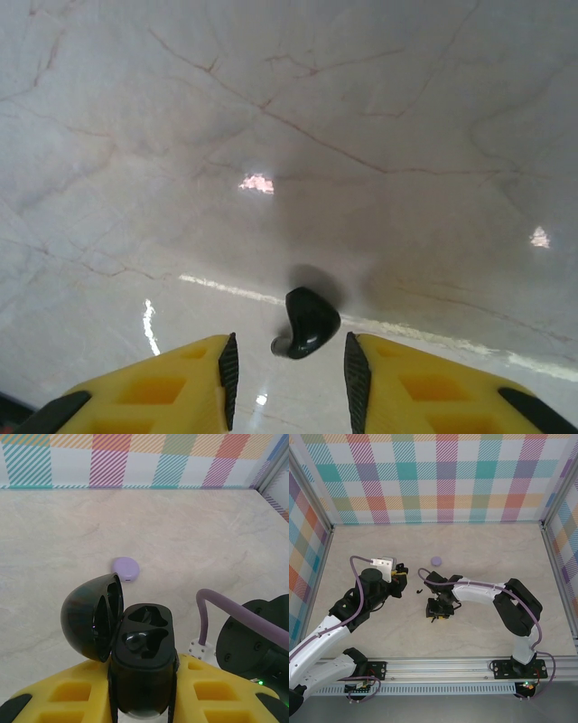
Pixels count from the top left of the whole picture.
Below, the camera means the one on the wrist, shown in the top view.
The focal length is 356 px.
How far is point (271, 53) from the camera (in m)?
0.07
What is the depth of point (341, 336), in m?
0.10
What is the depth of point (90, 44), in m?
0.09
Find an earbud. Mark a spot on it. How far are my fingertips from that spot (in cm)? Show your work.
Where the fingertips would meet: pixel (290, 351), depth ≈ 9.3 cm
Earbud: pixel (310, 324), depth ≈ 9.4 cm
Forward = object depth - fingertip depth = 9.4 - 9.3 = 0.1 cm
Right of the fingertips ≈ 0.5 cm
Down from the fingertips ≈ -0.7 cm
Total distance = √(forward² + right² + down²) = √(0.1² + 0.5² + (-0.7)²) = 0.9 cm
